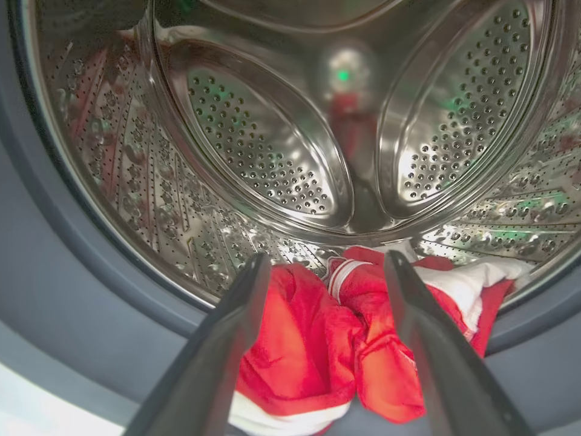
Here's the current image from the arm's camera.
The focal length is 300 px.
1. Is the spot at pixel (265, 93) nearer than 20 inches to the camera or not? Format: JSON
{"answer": true}
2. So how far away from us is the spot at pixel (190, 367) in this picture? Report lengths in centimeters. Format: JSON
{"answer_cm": 6.6}
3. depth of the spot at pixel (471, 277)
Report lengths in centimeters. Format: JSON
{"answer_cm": 18.1}
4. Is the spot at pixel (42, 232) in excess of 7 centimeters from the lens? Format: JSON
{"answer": true}
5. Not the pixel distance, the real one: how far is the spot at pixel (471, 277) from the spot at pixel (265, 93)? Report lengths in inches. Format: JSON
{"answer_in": 12.7}
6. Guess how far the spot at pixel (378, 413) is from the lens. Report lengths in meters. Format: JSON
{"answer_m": 0.160}
